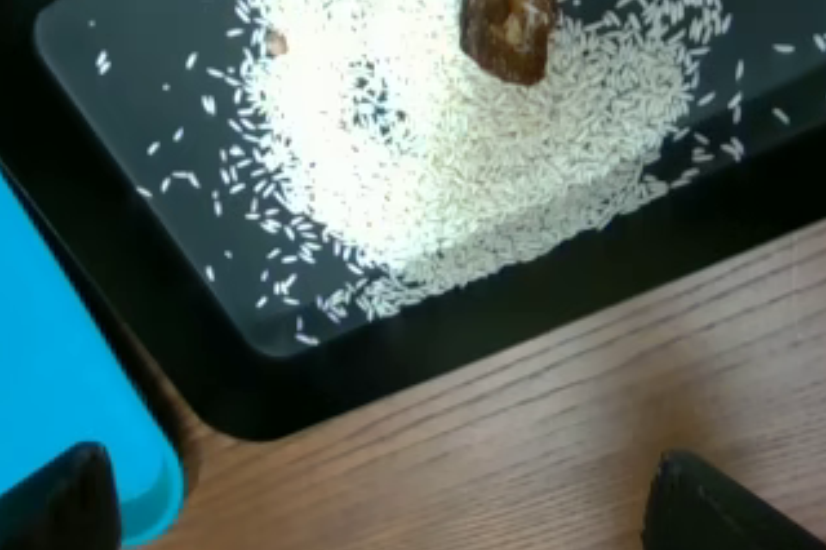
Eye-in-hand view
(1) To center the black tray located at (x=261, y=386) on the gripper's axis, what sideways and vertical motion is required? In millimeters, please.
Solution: Left 48 mm / down 143 mm.
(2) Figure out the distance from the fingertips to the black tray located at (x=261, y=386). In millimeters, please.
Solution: 252 mm.
